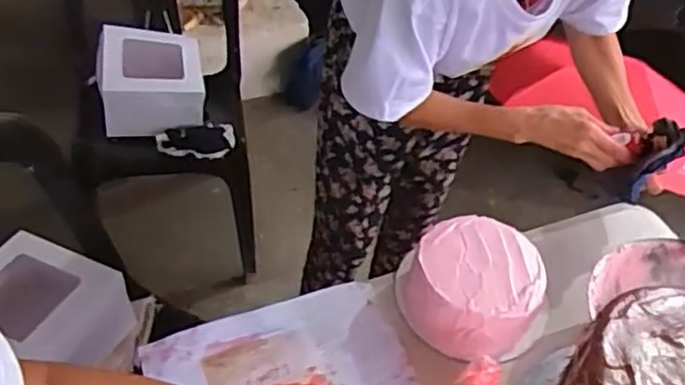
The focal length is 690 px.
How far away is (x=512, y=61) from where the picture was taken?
187.1cm

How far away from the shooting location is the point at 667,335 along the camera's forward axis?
40.4 cm

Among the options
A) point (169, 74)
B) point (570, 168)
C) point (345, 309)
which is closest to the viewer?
point (345, 309)

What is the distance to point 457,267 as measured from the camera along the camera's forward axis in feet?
2.714

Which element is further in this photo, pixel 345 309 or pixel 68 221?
pixel 68 221

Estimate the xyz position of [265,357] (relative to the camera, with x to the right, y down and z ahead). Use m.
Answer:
(-0.095, 0.202, 0.841)

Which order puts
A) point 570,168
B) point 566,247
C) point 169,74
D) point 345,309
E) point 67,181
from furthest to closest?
1. point 570,168
2. point 169,74
3. point 67,181
4. point 566,247
5. point 345,309

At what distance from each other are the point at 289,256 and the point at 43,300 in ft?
3.165

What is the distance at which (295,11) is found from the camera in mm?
2491

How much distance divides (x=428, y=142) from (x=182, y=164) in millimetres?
624

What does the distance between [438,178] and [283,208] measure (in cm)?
86.4

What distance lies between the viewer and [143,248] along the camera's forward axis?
2.249 metres

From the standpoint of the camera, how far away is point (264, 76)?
8.176 feet

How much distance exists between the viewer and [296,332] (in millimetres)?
850

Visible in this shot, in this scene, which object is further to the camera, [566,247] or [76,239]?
[76,239]

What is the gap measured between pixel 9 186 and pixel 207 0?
140.4cm

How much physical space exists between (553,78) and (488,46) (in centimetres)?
102.4

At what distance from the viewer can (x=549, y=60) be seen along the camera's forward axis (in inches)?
73.47

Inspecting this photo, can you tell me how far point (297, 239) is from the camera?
6.654 ft

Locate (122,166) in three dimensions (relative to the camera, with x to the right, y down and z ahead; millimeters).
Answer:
(-544, -64, 1698)

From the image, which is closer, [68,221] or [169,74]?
[68,221]

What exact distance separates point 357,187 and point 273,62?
1.270 metres

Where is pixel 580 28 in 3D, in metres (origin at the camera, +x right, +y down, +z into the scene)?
(0.369, -0.254, 1.065)
